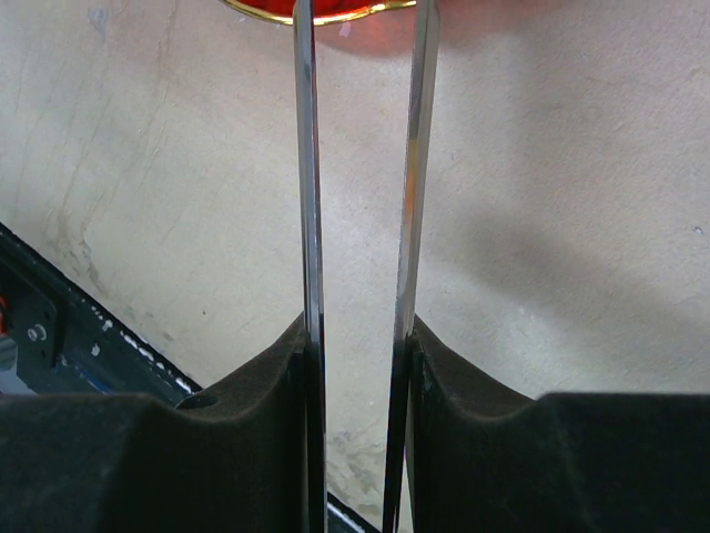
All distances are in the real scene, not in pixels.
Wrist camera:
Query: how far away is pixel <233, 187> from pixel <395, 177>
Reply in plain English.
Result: The segment joining pixel <395, 177> and pixel <233, 187> has a length of 9.1 cm.
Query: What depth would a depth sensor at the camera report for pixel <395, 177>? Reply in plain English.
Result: In this image, the depth of pixel <395, 177> is roughly 18.8 cm.
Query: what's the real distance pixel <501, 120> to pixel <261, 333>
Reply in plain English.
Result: Pixel <261, 333> lies at a distance from pixel <501, 120> of about 16.8 cm.
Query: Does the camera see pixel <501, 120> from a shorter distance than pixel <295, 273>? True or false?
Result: True
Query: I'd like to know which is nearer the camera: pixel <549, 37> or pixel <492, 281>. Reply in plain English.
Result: Between pixel <492, 281> and pixel <549, 37>, the nearer to the camera turns out to be pixel <549, 37>.
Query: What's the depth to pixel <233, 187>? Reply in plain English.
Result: Pixel <233, 187> appears at a camera distance of 22.7 cm.
